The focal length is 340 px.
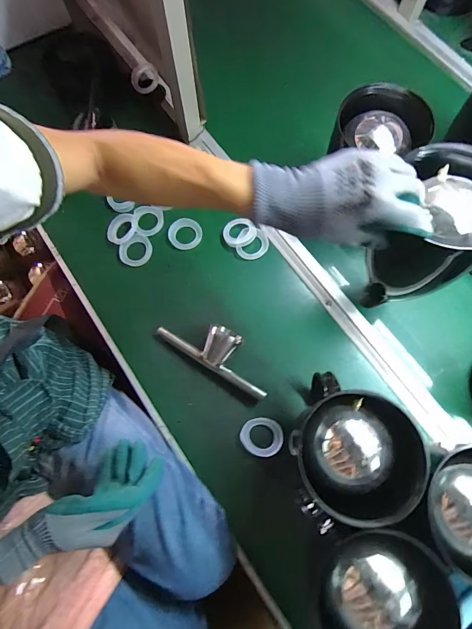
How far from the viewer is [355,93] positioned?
489 millimetres

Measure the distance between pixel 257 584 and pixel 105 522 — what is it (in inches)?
9.93

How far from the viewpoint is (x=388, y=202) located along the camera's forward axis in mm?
295

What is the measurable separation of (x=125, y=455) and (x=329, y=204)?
0.381 m

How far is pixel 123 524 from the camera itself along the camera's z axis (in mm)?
379

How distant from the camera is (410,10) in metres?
0.736

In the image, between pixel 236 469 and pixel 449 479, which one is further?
pixel 236 469

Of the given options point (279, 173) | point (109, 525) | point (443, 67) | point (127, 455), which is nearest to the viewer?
point (279, 173)

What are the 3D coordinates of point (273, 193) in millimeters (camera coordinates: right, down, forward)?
(36, -114, 323)

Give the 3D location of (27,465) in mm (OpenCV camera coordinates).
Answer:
(-297, 217, 492)

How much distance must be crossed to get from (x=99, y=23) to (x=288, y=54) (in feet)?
1.821

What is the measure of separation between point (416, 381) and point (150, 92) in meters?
0.752

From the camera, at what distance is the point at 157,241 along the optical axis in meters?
0.617

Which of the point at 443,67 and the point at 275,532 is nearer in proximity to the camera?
the point at 275,532

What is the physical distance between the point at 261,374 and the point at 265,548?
244 mm

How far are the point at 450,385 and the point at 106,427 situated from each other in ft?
1.877

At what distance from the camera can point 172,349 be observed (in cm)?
56.9

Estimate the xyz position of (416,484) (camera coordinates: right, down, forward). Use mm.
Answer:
(179, 169, 343)

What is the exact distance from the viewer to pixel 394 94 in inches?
18.87

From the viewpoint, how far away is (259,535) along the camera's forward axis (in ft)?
1.609

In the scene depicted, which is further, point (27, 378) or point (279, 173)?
point (27, 378)

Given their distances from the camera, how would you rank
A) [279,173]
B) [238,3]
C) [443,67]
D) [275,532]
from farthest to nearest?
[238,3] → [443,67] → [275,532] → [279,173]

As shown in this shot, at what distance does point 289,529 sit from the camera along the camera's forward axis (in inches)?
18.97
